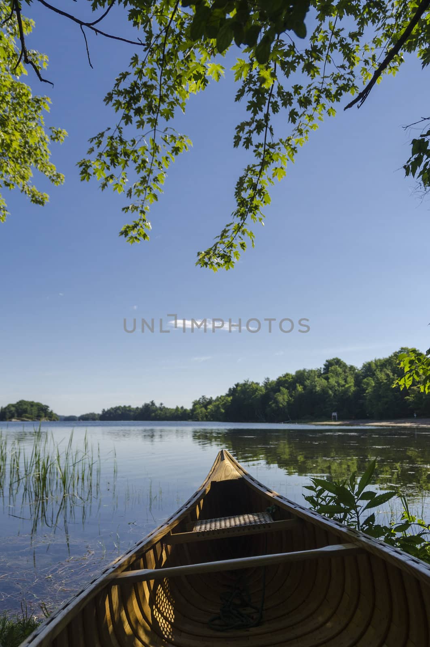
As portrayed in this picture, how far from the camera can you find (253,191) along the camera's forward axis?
5746mm

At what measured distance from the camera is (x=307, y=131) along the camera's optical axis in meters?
5.75

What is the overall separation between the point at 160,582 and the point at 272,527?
3.92ft

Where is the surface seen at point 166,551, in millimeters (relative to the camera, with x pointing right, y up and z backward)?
(-499, -2369, -3678)

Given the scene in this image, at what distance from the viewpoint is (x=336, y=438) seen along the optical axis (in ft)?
99.8

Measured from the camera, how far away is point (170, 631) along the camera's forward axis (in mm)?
2895

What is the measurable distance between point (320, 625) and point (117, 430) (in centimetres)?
6552

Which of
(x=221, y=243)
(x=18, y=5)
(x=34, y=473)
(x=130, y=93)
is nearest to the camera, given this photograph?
(x=18, y=5)

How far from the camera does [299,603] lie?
3.18 meters

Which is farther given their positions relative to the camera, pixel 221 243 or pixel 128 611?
pixel 221 243

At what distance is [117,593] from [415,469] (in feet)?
43.6

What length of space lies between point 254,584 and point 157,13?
625 centimetres

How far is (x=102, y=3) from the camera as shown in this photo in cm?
367

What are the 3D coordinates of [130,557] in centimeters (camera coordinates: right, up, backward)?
(-67, -184, -278)

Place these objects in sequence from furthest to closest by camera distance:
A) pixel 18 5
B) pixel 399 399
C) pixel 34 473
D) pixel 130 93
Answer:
pixel 399 399 → pixel 34 473 → pixel 130 93 → pixel 18 5

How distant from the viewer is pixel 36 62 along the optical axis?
8906 millimetres

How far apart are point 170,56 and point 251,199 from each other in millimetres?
2226

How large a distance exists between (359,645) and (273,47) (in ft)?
17.5

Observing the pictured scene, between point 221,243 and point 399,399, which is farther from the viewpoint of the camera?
point 399,399

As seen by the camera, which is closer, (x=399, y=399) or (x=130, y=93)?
(x=130, y=93)

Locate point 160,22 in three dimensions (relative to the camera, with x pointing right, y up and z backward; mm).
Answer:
(-612, 3373, -3971)

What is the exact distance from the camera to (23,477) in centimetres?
1076

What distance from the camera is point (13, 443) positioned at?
21156mm
